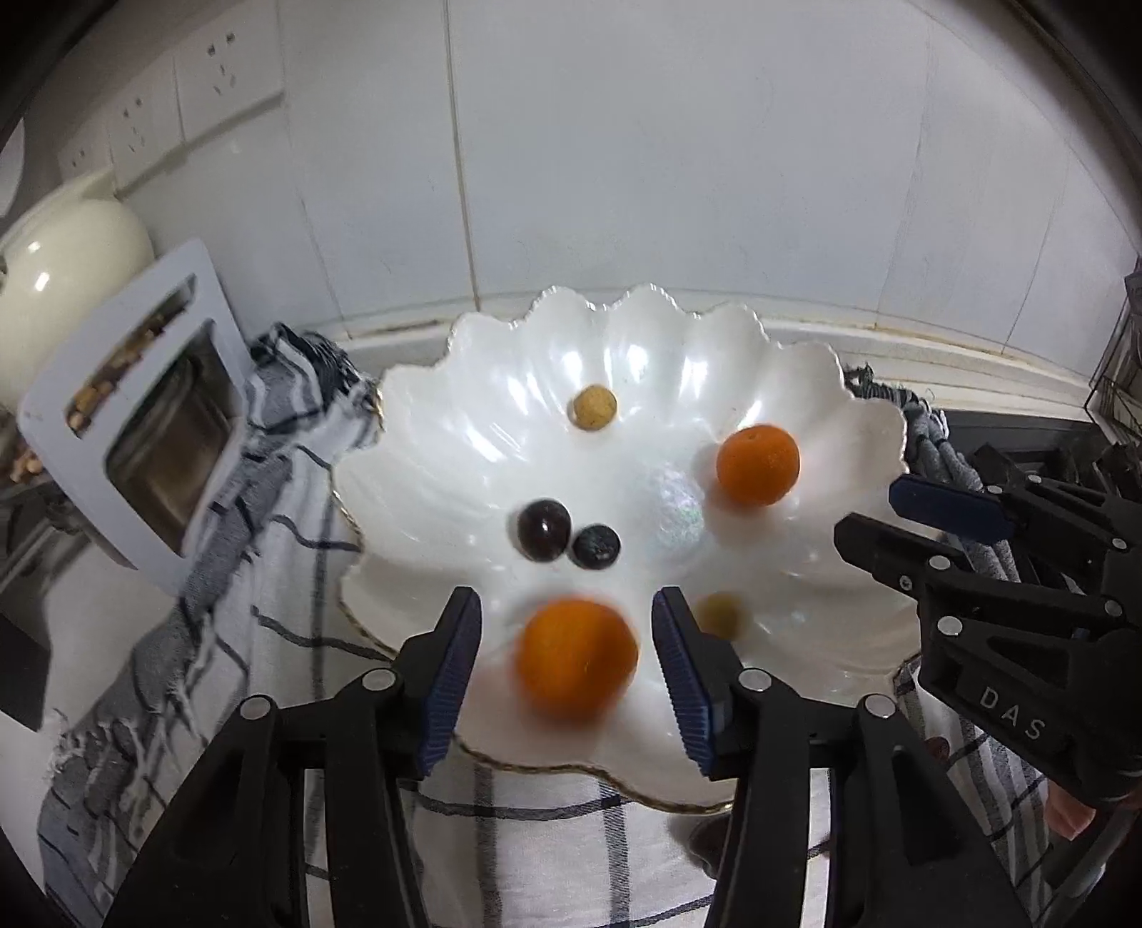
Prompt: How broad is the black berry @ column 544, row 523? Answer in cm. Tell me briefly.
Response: About 2.5cm across.

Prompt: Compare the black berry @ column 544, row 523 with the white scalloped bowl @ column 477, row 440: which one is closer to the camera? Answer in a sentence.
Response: The black berry sits closer.

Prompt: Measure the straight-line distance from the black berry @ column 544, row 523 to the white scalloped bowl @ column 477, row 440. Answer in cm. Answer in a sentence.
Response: My estimate is 6.9cm.

